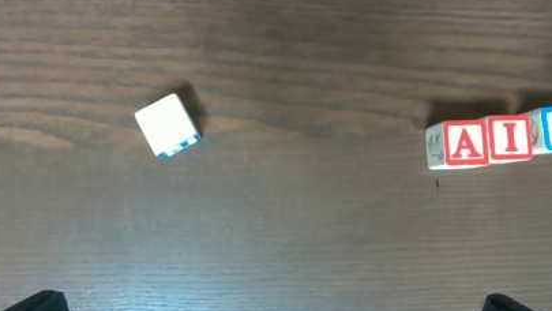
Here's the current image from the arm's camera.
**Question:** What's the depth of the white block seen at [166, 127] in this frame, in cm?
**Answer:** 28.0

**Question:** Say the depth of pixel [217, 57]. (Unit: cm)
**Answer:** 31.7

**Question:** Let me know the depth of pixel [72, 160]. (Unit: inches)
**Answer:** 12.0

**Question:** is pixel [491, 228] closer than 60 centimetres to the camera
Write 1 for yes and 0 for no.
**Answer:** 1

